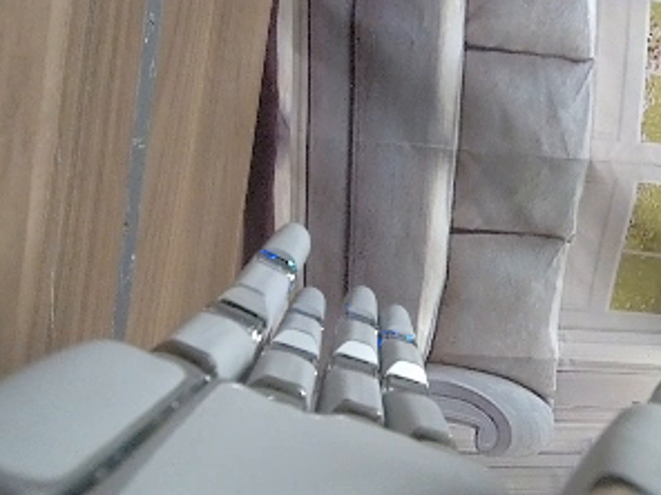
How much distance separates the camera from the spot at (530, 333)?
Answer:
57.0 cm
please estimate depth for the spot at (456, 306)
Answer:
58.5 cm
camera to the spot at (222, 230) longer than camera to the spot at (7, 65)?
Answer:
yes
